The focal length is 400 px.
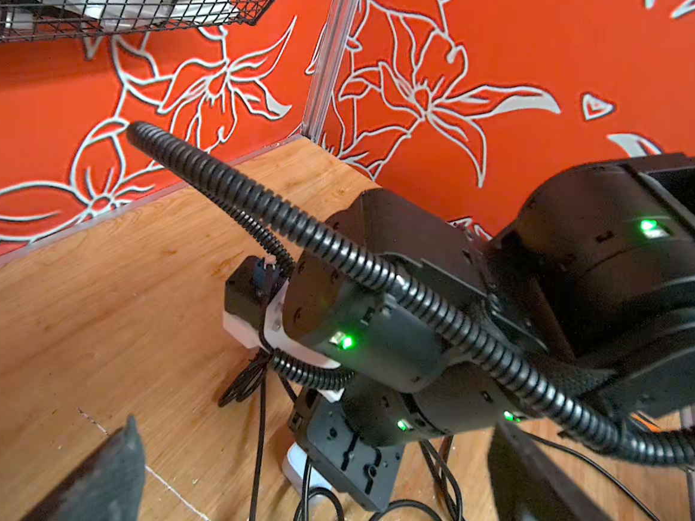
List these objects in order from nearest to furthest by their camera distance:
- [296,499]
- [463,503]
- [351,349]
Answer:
[351,349]
[296,499]
[463,503]

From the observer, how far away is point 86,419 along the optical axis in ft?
1.115

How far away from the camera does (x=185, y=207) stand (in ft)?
1.803

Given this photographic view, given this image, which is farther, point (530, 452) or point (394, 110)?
point (394, 110)

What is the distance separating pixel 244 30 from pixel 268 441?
0.507m

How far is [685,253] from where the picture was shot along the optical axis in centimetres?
13.5

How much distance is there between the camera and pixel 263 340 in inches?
9.78

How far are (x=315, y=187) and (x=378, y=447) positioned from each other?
47.9 centimetres

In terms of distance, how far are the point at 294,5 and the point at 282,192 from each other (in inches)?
11.18

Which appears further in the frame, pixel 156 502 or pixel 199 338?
pixel 199 338

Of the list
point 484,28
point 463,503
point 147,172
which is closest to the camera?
point 463,503

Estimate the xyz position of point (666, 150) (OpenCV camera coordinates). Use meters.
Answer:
(0.441, -0.148, 0.589)

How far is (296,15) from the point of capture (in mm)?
632

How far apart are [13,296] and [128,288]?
106mm

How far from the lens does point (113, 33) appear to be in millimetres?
253

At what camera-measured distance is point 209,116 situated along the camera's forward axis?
587mm

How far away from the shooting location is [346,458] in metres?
0.265

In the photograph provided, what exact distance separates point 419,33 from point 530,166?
284mm

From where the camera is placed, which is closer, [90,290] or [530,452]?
[530,452]

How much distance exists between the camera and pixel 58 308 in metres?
0.392

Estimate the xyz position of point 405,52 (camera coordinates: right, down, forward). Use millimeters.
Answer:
(102, -353, 702)

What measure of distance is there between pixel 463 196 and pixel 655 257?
0.654 metres

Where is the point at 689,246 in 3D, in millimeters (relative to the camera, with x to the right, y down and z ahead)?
(106, -5, 136)
